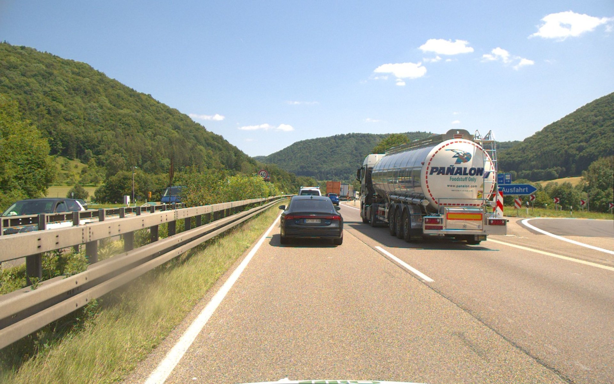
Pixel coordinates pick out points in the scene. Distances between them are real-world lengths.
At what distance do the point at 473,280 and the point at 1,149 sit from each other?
42463 mm

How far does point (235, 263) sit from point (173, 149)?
433 cm

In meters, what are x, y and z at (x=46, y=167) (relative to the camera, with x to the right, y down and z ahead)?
(-26.93, -2.06, 52.33)

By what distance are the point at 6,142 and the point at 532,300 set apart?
4606cm

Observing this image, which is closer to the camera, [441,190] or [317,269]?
[317,269]

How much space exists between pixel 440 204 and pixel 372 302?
27.3ft

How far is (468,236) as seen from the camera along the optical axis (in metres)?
17.3

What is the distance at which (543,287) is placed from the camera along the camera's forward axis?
855 centimetres

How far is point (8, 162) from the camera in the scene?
47926mm

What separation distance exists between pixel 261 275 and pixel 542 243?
10809mm

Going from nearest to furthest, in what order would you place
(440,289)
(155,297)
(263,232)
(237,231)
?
(155,297) < (440,289) < (237,231) < (263,232)

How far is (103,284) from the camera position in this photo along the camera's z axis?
17.2 feet

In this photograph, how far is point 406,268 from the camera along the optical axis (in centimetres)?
1067

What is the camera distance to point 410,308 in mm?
6910

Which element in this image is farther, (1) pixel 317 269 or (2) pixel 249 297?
(1) pixel 317 269

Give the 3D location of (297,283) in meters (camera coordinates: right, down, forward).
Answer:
(-0.25, 1.52, 8.71)

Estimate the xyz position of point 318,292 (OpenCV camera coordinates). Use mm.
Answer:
(100, 1504, 7913)

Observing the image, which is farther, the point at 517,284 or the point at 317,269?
the point at 317,269

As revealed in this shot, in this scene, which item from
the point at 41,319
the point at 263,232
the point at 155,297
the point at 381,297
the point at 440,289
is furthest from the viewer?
the point at 263,232

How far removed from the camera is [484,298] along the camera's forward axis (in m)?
7.54

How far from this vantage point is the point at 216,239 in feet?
44.0

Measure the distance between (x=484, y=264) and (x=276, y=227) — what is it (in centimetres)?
1265

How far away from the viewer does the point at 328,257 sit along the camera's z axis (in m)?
12.2
